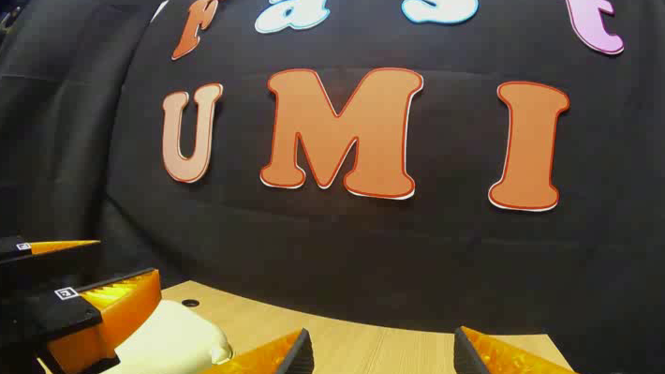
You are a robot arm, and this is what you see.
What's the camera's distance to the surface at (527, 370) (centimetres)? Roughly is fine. 8 centimetres or so.
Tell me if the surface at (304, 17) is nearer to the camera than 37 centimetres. Nope.
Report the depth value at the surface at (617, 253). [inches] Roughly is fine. Depth: 17 inches.
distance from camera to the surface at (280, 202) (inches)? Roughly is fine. The surface at (280, 202) sits about 27 inches away.
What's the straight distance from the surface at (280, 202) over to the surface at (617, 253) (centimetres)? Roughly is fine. Close to 80 centimetres.
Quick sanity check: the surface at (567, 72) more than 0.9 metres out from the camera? Nope.
